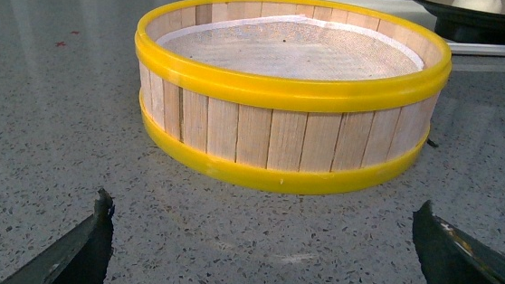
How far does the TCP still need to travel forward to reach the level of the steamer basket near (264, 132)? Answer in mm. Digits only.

87

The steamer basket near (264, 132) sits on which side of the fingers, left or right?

right

